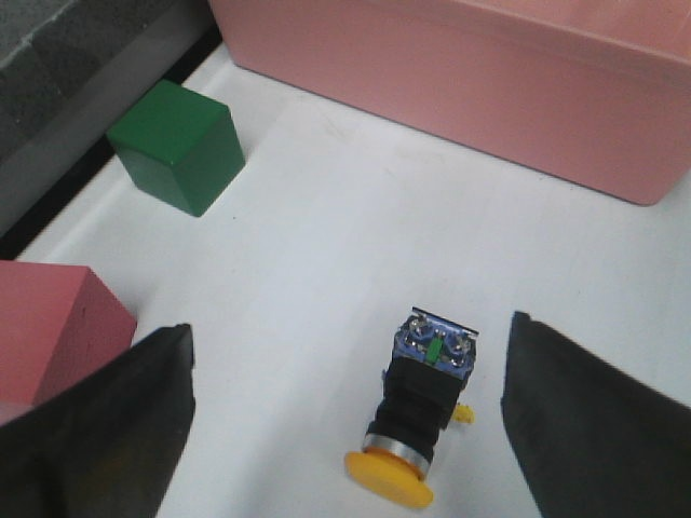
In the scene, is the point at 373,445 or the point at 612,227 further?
the point at 612,227

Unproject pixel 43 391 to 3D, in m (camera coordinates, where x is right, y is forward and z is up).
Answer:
(-0.118, 0.207, -0.061)

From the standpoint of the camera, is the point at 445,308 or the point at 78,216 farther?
the point at 78,216

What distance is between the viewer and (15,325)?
21.7 centimetres

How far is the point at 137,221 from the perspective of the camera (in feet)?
1.036

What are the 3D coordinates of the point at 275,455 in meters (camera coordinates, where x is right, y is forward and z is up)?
(-0.032, 0.242, -0.101)

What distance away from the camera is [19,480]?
0.060 m

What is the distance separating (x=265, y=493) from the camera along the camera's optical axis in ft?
0.768

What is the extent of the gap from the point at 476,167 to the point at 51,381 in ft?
0.802

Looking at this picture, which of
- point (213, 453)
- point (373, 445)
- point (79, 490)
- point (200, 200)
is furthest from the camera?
point (200, 200)

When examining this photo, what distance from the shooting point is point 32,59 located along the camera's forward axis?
0.854 feet

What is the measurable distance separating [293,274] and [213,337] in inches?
2.09

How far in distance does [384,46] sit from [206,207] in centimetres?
13.8

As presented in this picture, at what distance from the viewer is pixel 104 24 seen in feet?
0.953

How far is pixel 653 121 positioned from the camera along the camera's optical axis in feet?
0.807

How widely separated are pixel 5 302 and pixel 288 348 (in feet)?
0.412

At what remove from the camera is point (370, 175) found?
326mm

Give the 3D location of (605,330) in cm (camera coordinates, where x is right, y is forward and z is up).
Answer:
(12.9, 26.5, -4.8)

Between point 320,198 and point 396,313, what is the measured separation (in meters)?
0.087

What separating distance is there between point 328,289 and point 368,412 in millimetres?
68

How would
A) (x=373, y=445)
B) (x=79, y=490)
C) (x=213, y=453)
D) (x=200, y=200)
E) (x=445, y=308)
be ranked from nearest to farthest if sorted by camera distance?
(x=79, y=490)
(x=373, y=445)
(x=213, y=453)
(x=445, y=308)
(x=200, y=200)

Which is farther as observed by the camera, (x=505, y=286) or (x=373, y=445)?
(x=505, y=286)

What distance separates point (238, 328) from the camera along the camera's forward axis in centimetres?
27.7
